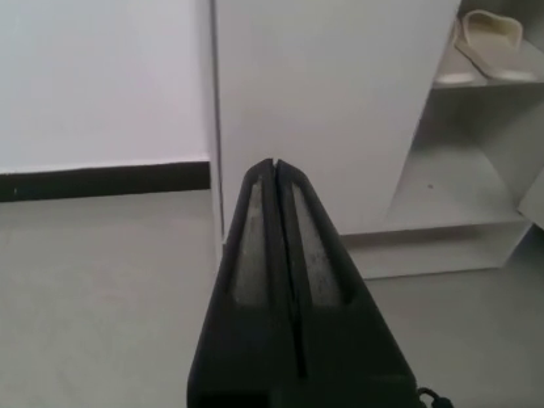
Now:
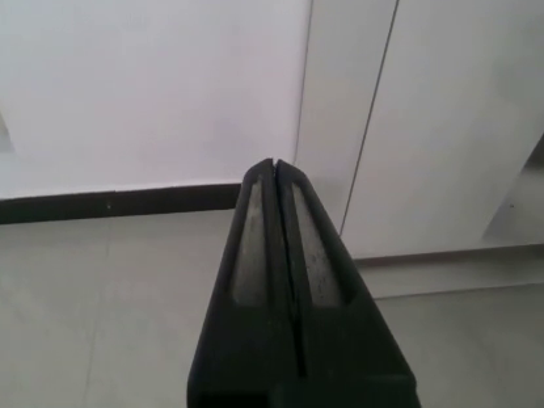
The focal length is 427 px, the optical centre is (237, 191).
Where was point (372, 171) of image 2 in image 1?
[233, 137]
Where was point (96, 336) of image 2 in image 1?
out of view
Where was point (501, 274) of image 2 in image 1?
[424, 261]
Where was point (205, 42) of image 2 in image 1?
[82, 8]
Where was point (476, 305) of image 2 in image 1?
[393, 293]
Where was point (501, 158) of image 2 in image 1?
[383, 123]
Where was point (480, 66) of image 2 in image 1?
[327, 10]
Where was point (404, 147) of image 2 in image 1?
[263, 109]
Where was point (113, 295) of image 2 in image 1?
[1, 282]
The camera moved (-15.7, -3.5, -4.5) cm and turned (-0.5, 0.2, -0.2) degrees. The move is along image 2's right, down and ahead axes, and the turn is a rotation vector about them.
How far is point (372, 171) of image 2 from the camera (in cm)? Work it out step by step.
Same point in image 1: (233, 137)
Lens distortion: small
With the camera's turn undone = (233, 137) rotated by (0.5, -0.2, 0.2) degrees = (232, 133)
Disparity in x = 232 - 372 = -140 px
Pixels from centre = 232 - 237 = -5 px
Depth = (focal length * move right - pixels from centre * move ahead) / disparity = (427 * (-15.7) - (-5) * (-4.5)) / (-140) = (-6703.9 - 22.5) / (-140) = -6726.4 / (-140) = 48.0 cm
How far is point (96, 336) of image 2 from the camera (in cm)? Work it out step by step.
Same point in image 1: out of view, so can't triangulate
Depth by eye: about 63.4 cm
